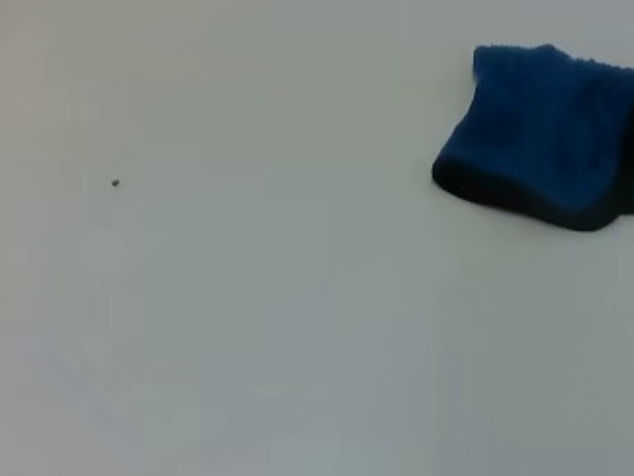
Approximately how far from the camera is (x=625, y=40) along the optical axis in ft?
2.244

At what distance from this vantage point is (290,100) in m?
0.664

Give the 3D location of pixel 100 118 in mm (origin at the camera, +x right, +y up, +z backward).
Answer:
(-116, 64, -659)

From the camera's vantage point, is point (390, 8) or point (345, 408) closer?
point (345, 408)

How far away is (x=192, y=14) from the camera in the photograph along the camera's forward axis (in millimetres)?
703

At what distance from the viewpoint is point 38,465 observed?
54.4cm

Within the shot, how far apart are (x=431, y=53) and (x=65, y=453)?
30.3cm

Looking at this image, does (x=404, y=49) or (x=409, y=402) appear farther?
(x=404, y=49)

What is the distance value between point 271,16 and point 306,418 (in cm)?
25.9

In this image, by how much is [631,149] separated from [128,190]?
26.2 centimetres

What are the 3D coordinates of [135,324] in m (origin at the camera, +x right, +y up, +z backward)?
(-0.088, -0.042, -0.584)

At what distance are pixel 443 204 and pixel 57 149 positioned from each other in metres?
0.206

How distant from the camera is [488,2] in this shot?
704mm

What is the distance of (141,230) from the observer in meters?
0.616

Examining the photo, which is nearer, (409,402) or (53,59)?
(409,402)

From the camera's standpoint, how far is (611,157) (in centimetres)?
61.1

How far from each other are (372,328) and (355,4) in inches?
8.59

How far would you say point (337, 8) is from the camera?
2.306 feet

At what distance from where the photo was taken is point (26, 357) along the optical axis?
57.6 centimetres

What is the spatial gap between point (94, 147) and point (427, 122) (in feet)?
0.585

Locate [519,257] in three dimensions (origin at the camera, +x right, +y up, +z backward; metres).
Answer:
(0.103, -0.010, -0.600)
